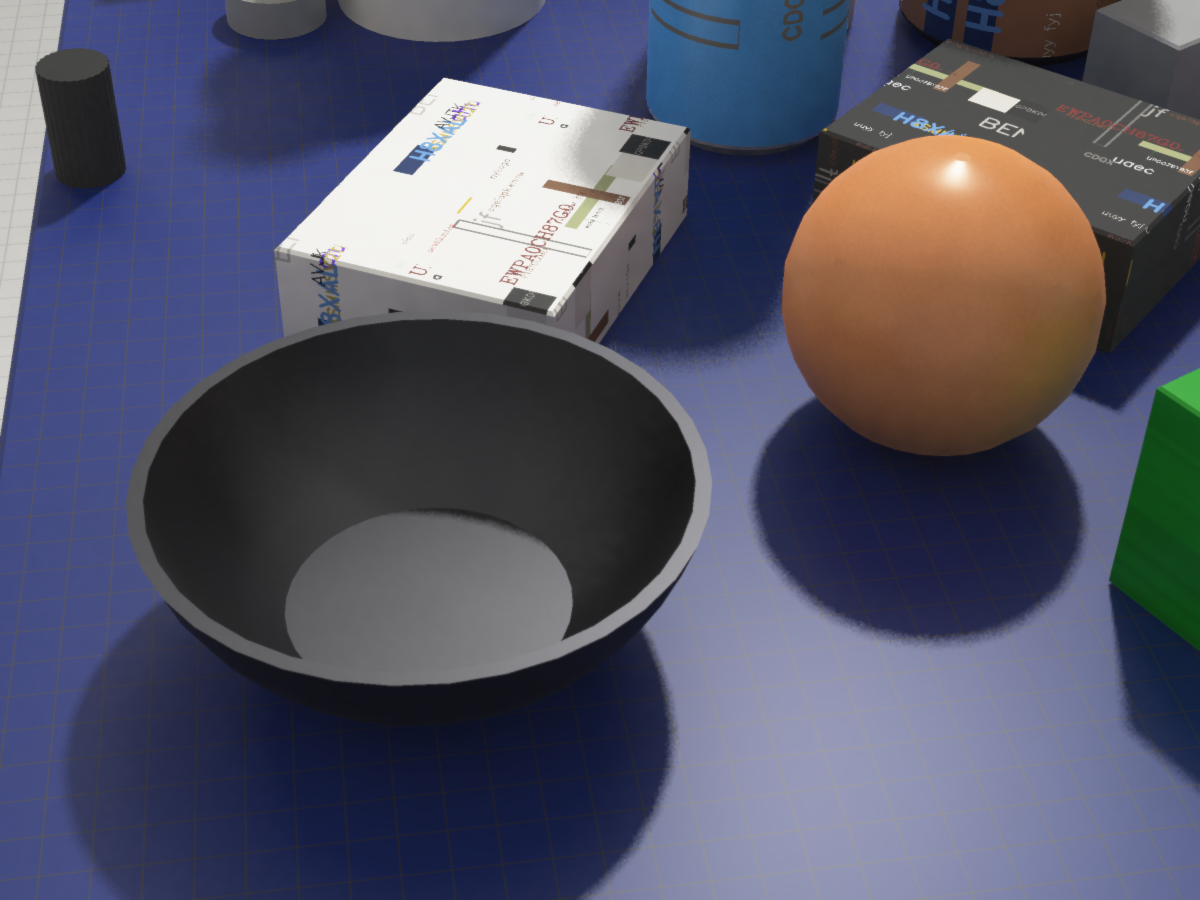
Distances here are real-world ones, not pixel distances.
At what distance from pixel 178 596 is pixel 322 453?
0.228 feet

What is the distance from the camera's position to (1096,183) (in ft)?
1.436

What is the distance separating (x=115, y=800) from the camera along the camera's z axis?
33.0 cm

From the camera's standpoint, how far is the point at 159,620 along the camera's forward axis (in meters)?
0.365

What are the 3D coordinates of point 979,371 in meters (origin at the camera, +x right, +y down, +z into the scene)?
(0.074, -0.015, 0.367)

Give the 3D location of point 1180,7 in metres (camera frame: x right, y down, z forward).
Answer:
(0.159, -0.121, 0.515)

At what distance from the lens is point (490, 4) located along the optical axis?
21.80 inches

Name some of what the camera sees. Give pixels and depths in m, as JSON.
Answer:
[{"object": "ball", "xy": [943, 295], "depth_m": 0.363}, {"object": "cap", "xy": [81, 117], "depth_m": 0.476}]

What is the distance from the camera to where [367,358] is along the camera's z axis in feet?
1.259

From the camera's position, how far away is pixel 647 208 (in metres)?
0.447

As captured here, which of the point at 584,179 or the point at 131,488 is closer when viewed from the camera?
the point at 131,488

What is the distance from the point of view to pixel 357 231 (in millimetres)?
426

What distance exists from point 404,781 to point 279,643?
0.038 meters

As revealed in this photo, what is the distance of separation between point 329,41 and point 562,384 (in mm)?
217

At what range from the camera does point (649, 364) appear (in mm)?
432

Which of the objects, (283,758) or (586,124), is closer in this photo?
(283,758)

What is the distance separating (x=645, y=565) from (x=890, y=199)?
8.8 centimetres

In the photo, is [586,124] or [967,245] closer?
[967,245]
